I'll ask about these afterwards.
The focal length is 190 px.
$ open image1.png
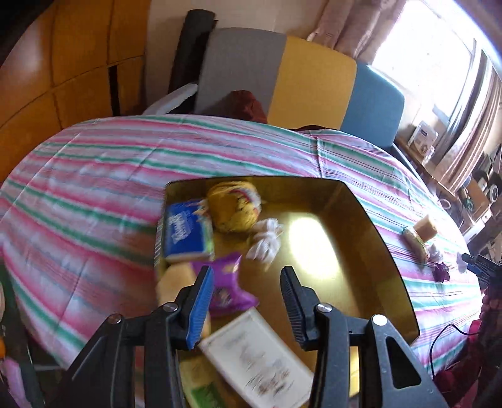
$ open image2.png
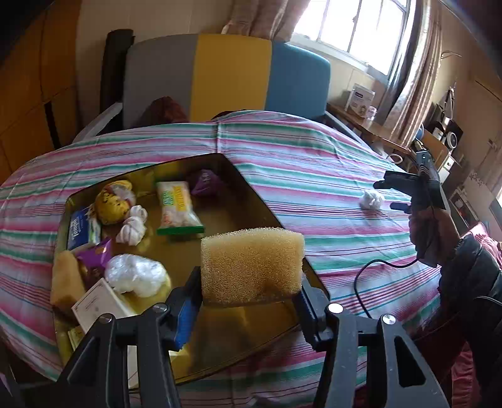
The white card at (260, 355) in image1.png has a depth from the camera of 122 mm.
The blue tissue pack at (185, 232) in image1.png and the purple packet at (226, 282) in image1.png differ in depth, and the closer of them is the purple packet.
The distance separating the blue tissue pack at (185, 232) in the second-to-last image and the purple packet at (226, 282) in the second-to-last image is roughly 74 mm.
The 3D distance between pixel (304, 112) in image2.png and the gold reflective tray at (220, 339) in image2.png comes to 1097 mm.
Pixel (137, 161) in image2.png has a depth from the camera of 352 mm.
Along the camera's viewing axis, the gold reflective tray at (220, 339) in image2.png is 175 mm out.
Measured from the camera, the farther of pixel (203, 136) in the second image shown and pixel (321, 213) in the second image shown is pixel (203, 136) in the second image shown.
